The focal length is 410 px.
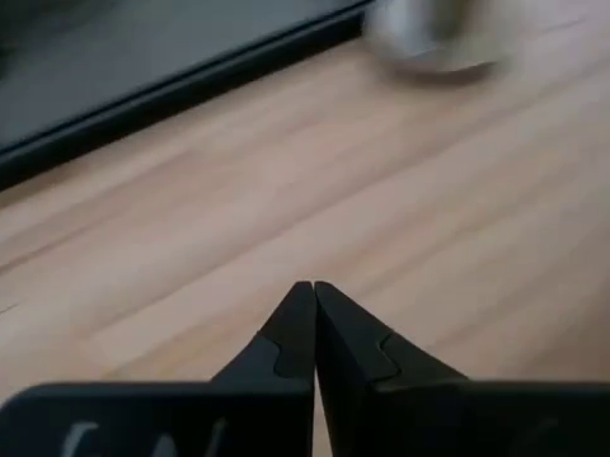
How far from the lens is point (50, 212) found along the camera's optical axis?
24.6 centimetres

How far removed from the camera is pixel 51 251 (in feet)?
0.75

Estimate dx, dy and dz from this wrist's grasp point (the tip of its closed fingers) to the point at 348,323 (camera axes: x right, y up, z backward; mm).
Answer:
(6, 2, 29)

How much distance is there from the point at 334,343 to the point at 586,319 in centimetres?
16.6

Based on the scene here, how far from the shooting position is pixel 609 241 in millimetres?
214

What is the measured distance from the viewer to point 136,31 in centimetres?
34.4

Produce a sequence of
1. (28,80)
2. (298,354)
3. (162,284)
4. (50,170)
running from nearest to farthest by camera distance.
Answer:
(298,354)
(162,284)
(50,170)
(28,80)

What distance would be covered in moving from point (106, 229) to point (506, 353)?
0.22 meters

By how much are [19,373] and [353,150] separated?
0.719ft

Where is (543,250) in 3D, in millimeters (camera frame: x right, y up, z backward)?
(119, -11, -213)

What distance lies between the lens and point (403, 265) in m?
0.21

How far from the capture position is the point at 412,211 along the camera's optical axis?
0.758 ft

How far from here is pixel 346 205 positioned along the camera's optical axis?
23.6cm

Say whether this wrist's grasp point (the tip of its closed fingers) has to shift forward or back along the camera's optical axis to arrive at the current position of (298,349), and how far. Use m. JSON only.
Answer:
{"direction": "back", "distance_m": 0.041}

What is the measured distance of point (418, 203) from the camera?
0.766 feet

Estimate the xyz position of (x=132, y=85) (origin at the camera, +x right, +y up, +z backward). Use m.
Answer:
(-0.127, 0.105, -0.294)

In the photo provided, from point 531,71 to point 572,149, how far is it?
0.07m

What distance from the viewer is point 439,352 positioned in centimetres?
18.7

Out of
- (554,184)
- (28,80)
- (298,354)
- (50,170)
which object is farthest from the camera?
(28,80)

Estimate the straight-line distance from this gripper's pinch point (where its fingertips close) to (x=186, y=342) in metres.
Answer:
0.11

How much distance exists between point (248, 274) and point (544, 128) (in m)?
0.20

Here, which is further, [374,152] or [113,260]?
[374,152]

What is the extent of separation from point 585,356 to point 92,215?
0.27m

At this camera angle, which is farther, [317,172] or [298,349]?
[317,172]

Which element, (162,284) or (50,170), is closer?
(162,284)

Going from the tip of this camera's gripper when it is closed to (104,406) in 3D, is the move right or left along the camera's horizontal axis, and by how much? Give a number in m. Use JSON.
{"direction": "left", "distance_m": 0.020}

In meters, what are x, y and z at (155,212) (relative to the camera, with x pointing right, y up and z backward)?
(-0.090, 0.010, -0.241)
